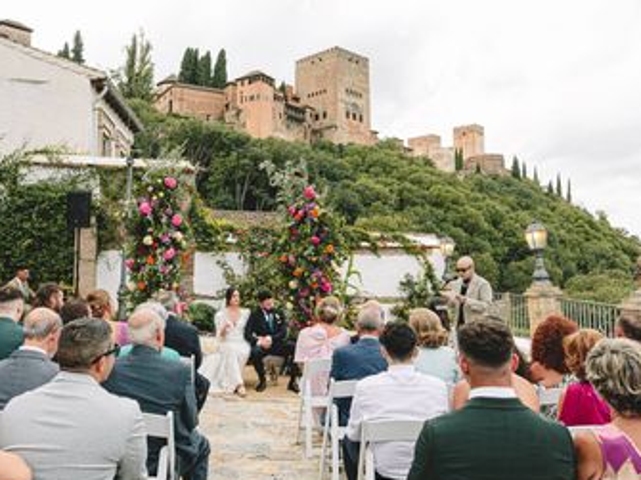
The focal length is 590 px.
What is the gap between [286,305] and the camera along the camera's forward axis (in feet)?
31.4

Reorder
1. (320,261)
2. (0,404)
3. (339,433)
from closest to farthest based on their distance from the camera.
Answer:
(0,404) < (339,433) < (320,261)

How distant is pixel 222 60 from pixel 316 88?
43.9 ft

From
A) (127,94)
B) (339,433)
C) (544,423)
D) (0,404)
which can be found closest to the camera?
(544,423)

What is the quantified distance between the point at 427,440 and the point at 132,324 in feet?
6.96

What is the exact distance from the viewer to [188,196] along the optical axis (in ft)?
35.5

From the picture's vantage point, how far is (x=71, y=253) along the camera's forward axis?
11.2m

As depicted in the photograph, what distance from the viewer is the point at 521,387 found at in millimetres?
3526

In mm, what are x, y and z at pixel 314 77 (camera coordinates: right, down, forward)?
(-1064, -21029, 75986)

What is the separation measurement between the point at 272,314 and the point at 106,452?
634cm

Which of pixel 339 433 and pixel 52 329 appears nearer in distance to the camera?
pixel 52 329

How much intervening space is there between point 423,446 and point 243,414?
16.3 feet

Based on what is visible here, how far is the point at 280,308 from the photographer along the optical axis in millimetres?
9450

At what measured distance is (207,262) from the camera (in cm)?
1216

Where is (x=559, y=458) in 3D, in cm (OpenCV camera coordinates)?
(87, 81, 232)

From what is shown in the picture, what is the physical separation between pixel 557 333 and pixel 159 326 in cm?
265

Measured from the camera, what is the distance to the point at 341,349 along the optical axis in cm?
463

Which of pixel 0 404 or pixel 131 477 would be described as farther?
pixel 0 404

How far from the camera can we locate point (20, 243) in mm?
11029

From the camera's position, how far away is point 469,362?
2.51 metres

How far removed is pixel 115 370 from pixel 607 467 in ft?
8.30

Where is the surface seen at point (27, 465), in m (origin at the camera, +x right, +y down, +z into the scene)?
(-1.16, 0.89, 2.23)

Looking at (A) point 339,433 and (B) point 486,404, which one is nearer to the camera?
(B) point 486,404
